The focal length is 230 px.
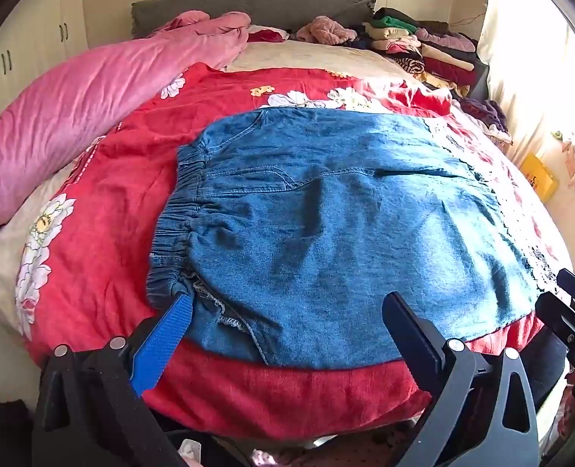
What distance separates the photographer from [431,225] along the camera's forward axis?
218 mm

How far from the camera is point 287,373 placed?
14.9 cm

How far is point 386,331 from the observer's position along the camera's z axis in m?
0.16

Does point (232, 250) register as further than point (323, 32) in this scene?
No

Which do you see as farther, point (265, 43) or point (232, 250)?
point (265, 43)

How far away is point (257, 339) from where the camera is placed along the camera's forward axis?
0.14 meters

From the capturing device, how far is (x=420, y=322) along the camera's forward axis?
0.08m

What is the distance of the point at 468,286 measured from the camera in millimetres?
178

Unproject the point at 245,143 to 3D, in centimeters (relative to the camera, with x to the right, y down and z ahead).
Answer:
(-5.1, -10.9, 26.4)

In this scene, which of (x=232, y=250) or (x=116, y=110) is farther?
(x=116, y=110)

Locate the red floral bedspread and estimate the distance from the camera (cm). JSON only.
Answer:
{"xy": [133, 171], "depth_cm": 26.2}

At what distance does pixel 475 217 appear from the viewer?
23.6 cm

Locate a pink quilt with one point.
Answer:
[77,103]

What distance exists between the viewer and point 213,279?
0.513 feet

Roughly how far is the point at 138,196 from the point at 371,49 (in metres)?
1.92

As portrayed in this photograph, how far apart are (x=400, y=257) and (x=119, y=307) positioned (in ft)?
0.84

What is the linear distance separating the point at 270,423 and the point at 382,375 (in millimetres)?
97

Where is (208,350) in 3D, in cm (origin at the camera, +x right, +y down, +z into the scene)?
(-5.8, 8.6, 14.9)

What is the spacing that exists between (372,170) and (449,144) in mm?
289
